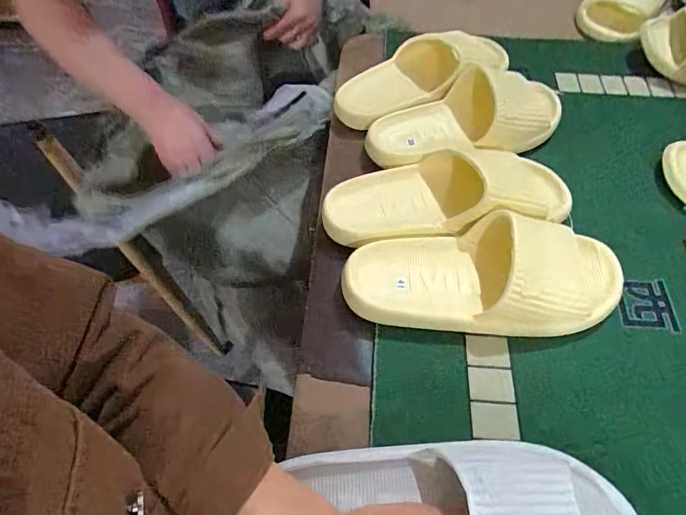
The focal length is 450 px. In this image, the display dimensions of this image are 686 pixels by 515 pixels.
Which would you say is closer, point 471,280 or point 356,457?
point 356,457

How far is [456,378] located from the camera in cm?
39.8

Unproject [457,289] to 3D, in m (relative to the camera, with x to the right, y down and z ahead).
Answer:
(0.109, 0.030, 0.427)

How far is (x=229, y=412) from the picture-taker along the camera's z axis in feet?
1.058

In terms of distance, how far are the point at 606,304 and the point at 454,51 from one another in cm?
39.4

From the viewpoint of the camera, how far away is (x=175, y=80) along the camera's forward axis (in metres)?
0.793

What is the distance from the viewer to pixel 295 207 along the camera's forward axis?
63.4 cm

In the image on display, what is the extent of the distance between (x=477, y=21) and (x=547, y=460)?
80.4 centimetres

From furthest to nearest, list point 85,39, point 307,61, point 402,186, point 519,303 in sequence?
point 307,61 > point 85,39 > point 402,186 > point 519,303

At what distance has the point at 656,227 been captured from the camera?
19.65 inches

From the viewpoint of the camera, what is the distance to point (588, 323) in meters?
0.413

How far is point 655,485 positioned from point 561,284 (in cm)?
17.0

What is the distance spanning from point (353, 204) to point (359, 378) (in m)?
0.178

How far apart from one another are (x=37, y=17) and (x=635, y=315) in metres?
0.917

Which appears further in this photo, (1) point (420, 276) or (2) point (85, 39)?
(2) point (85, 39)

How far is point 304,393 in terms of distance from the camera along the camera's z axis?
39.3 centimetres

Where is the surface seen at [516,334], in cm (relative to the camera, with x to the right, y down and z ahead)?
(16.1, 7.2, 41.7)

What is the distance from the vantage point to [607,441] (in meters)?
0.374

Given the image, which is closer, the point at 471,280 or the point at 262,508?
the point at 262,508

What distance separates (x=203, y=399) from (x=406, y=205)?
0.275 meters

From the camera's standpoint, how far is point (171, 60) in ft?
2.491

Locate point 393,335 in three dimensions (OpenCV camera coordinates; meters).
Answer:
(0.047, 0.073, 0.419)

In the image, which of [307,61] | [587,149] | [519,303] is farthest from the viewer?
[307,61]
